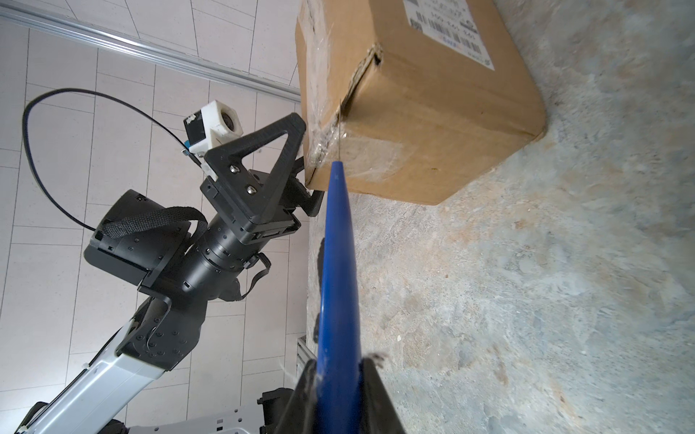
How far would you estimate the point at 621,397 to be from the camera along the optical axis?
0.146m

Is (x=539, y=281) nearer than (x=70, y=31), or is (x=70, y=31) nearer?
(x=539, y=281)

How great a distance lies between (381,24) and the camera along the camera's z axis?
0.132 m

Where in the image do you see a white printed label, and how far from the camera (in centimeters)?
[447, 26], 17.0 centimeters

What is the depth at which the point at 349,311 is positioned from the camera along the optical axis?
0.081 m

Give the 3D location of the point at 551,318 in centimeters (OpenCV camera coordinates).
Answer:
(16.0, 5.8, 17.9)

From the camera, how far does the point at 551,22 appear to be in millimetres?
190

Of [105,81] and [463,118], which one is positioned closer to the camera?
[463,118]

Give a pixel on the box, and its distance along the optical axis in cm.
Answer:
[433,131], 16.8 cm

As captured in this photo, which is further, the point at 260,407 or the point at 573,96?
the point at 260,407

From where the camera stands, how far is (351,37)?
14.4cm

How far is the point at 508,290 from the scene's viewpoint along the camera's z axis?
0.682 feet

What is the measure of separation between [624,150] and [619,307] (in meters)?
0.091

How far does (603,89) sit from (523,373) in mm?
198

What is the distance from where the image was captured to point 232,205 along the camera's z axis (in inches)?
7.59

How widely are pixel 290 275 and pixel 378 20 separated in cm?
69.3

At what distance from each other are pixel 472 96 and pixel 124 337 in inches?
14.89

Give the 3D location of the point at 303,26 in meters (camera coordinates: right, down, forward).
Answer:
(-0.028, -0.178, 0.223)

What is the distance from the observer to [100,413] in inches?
10.61

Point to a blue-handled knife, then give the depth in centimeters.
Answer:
(337, 244), 9.3 centimeters
